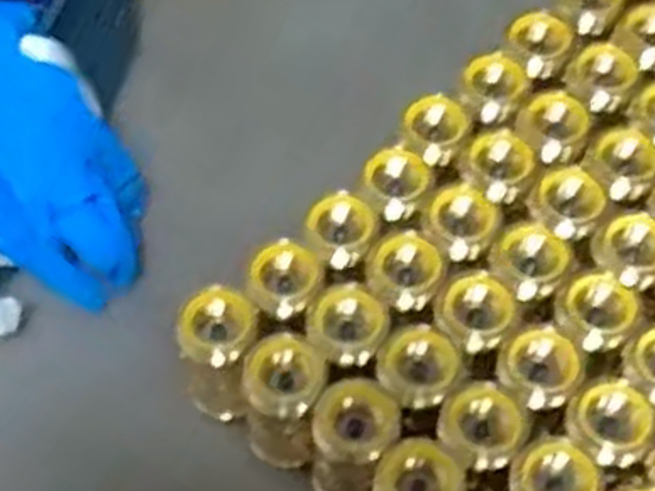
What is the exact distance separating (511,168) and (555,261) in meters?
0.047

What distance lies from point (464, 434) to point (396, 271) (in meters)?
0.070

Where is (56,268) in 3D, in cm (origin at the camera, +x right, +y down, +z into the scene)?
(-11.3, 1.0, 45.3)

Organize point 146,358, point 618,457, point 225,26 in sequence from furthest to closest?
point 225,26 > point 146,358 > point 618,457

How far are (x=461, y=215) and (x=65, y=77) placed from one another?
0.560ft

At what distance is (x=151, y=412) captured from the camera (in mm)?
468

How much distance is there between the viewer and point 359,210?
0.439m

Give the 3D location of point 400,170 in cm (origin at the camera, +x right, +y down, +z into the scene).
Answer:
(2.9, -3.1, 45.5)

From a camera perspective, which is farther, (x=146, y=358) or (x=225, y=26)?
(x=225, y=26)

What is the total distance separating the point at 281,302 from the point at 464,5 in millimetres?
211

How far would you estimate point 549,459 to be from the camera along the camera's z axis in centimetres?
38.9

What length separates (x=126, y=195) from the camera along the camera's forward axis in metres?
0.486

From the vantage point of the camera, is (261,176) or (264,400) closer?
(264,400)

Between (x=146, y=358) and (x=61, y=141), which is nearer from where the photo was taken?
(x=61, y=141)

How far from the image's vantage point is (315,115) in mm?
537

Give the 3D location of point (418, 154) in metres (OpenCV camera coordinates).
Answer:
(0.038, -0.038, 0.469)

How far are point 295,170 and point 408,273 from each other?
0.371 feet

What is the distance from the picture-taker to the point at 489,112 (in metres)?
0.484

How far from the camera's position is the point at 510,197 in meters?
0.457

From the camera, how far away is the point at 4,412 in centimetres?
47.3

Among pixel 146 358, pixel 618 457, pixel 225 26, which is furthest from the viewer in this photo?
pixel 225 26

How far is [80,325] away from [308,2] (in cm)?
20.4

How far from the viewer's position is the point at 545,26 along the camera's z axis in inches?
19.29
